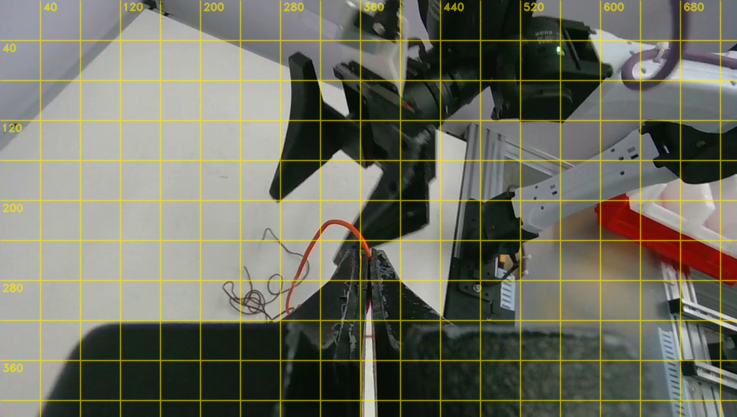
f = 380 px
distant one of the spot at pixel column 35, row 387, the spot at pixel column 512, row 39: spot at pixel column 35, row 387
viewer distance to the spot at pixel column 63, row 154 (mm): 544
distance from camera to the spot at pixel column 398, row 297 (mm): 94
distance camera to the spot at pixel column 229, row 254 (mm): 555
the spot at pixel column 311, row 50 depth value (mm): 771
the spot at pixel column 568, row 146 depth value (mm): 857
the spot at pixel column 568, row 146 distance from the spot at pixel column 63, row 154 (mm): 955
